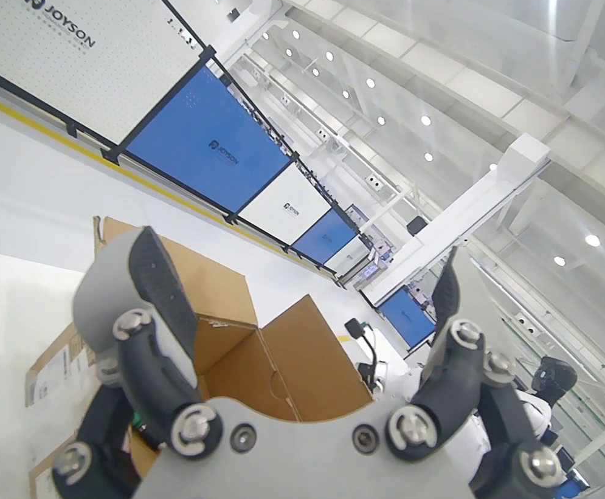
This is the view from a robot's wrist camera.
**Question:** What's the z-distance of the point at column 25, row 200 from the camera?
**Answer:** 4.4 feet

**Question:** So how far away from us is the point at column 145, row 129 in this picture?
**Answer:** 7.2 feet

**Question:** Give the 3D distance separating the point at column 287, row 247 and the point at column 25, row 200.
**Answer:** 11.2 feet

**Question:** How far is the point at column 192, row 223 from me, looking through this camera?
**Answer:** 8.7 feet

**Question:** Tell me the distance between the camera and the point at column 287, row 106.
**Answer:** 23.3 feet

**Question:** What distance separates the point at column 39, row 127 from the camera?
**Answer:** 5.7 feet

